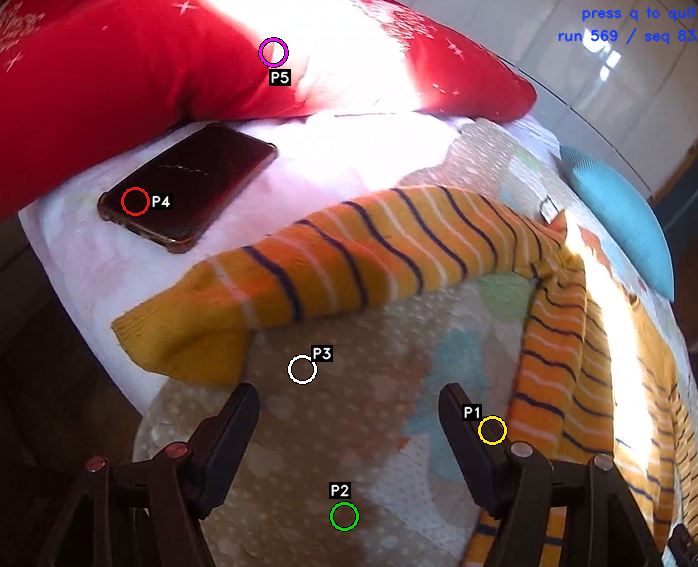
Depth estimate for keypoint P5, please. Looks like 198 mm.
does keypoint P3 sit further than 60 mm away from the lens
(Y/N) Y
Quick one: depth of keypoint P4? About 157 mm.
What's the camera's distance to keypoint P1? The depth is 78 mm.
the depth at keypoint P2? 107 mm from the camera.
